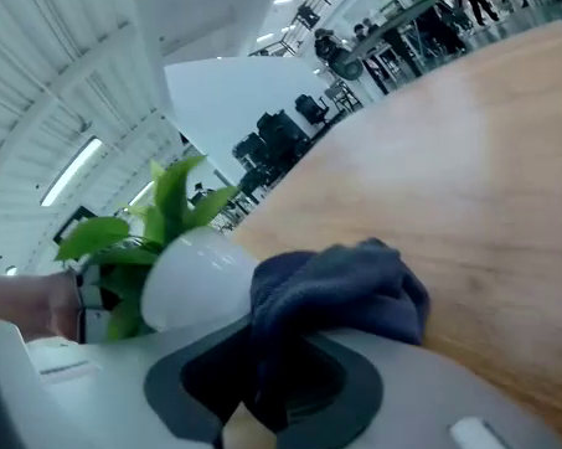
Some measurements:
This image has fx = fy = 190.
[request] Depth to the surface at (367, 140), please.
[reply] 0.41 meters
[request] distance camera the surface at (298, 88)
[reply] 4.32 meters
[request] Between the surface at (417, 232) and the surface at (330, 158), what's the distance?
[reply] 0.43 meters
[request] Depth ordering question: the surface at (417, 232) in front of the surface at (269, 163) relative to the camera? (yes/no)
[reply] Yes
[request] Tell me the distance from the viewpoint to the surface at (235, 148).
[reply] 3.25 meters
